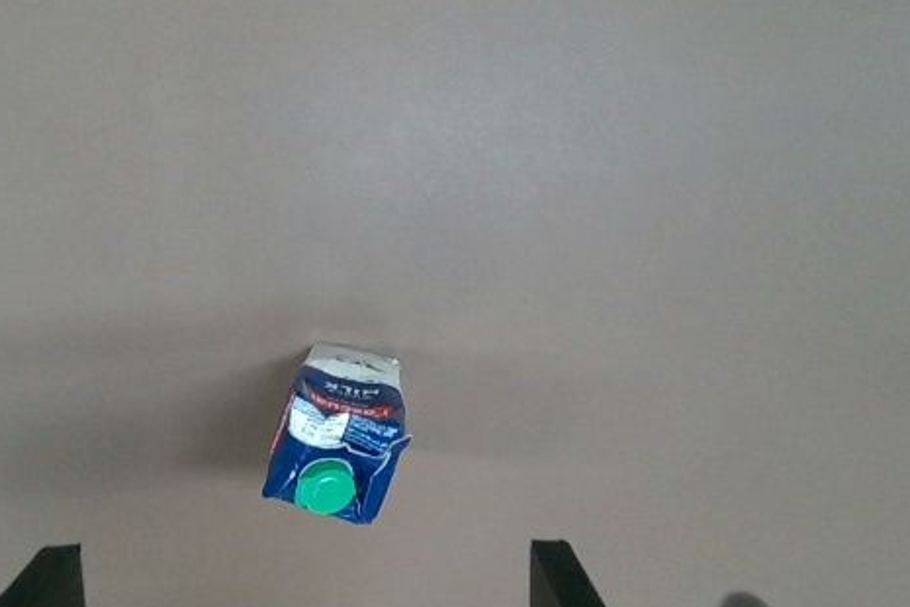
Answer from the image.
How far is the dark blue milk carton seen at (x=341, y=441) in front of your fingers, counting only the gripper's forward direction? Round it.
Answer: 26 cm
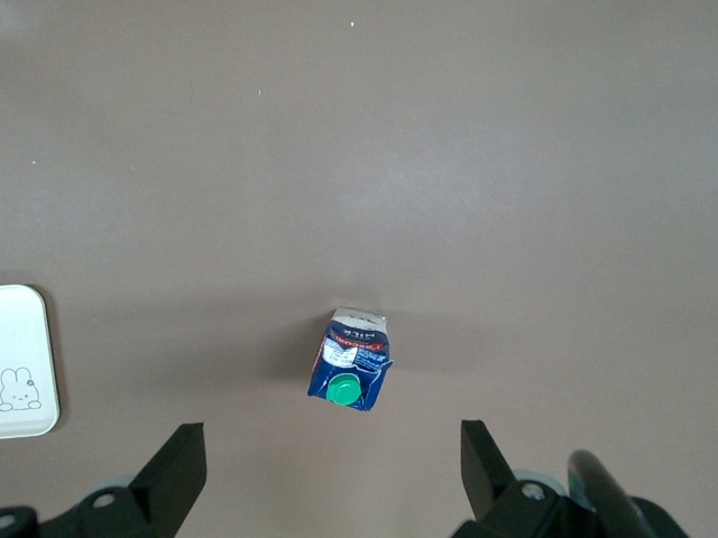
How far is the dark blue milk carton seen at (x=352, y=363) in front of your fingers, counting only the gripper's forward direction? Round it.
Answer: 25 cm
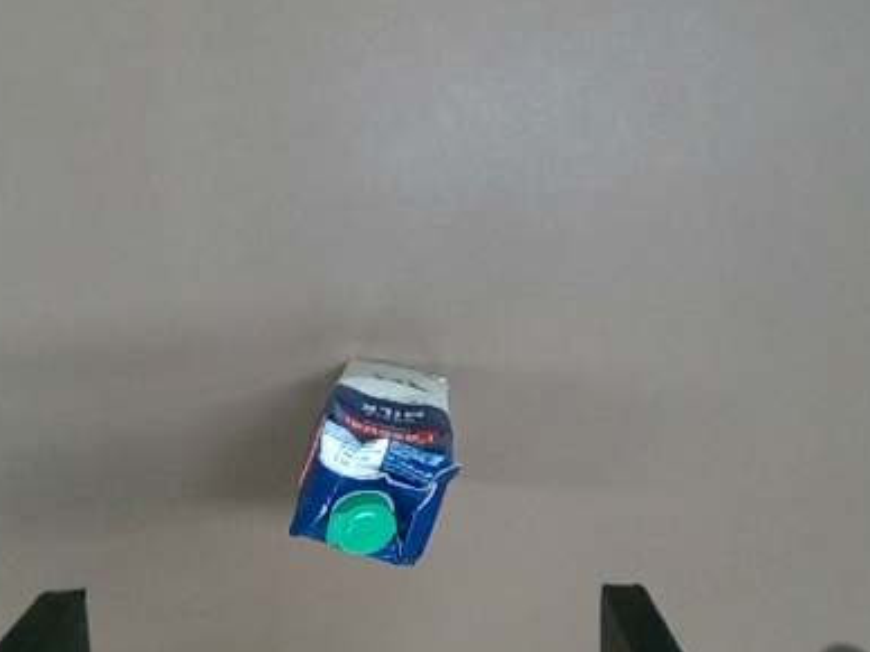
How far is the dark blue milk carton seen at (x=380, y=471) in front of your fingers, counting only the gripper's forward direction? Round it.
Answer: 26 cm
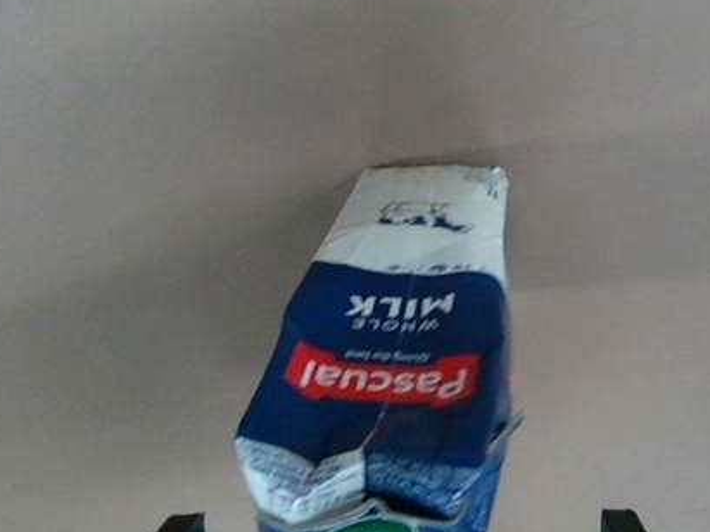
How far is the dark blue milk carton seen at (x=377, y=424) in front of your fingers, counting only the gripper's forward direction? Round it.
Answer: 1 cm
